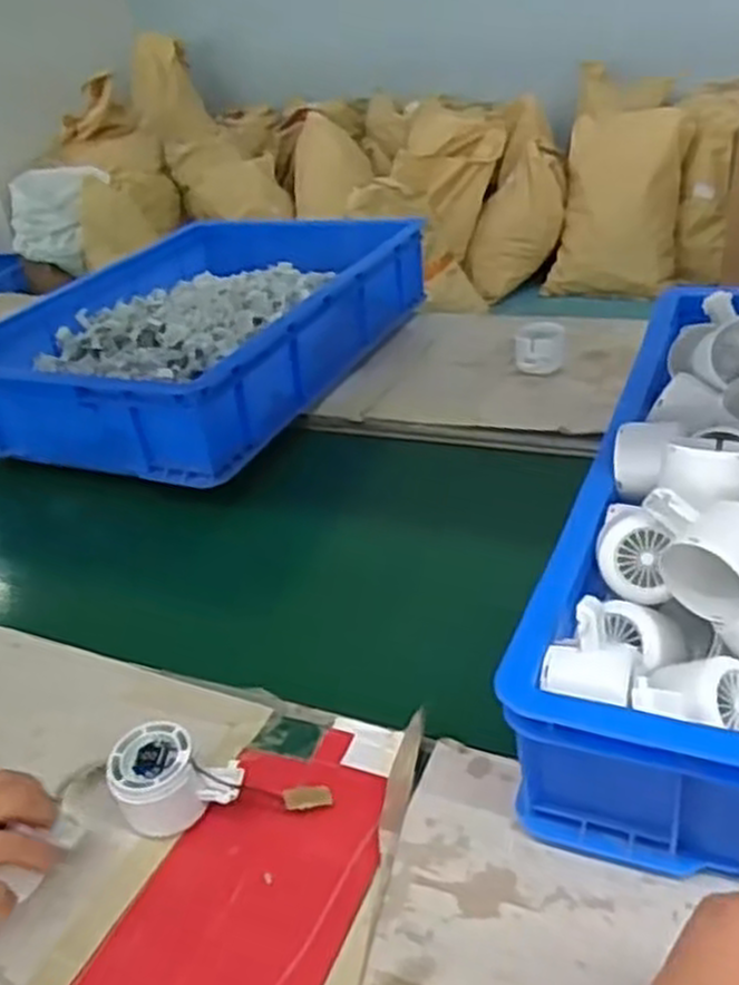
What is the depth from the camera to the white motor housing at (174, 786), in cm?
58.3
